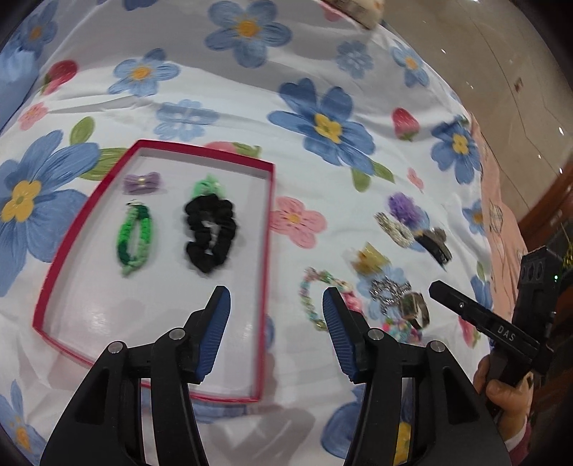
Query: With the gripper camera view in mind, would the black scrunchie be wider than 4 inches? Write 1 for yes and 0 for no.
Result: 0
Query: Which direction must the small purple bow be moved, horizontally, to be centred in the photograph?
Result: right
